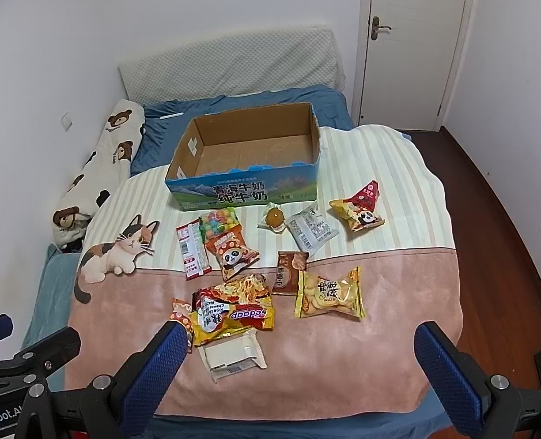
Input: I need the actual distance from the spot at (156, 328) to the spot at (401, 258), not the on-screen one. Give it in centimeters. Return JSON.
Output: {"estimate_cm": 52.5}
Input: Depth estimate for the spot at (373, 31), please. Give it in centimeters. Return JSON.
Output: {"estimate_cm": 154.1}
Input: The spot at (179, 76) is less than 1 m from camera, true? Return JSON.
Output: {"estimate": false}
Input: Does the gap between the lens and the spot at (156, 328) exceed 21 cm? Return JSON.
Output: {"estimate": true}
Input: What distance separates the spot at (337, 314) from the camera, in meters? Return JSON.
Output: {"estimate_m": 0.461}
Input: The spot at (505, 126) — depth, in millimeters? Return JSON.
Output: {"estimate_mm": 1326}
